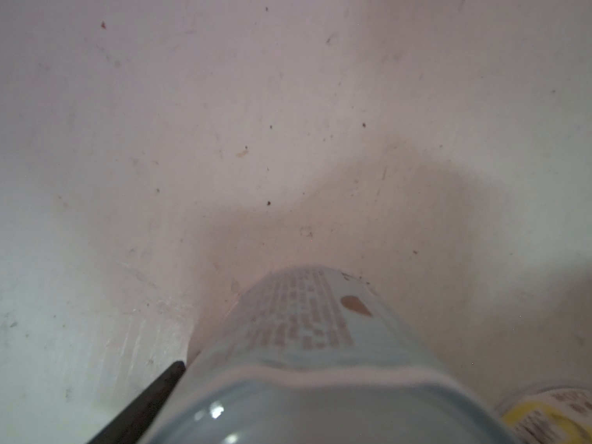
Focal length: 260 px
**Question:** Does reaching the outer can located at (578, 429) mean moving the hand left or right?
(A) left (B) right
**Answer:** (B)

